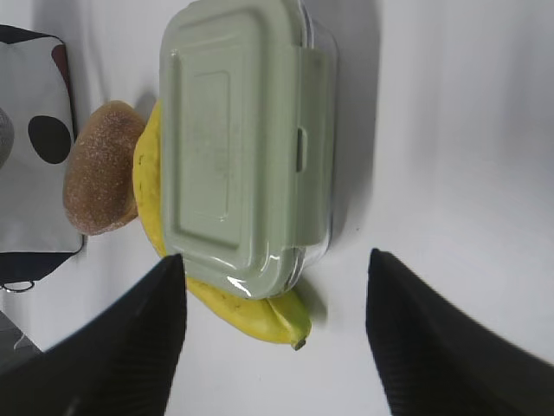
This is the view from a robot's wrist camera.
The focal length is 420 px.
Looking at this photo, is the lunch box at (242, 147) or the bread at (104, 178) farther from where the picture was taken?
the bread

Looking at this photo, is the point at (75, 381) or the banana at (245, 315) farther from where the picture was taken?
the banana at (245, 315)

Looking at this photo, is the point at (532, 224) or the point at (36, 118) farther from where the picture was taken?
the point at (36, 118)

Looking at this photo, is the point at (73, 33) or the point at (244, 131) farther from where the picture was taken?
the point at (73, 33)

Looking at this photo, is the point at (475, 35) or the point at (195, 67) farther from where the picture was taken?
the point at (195, 67)

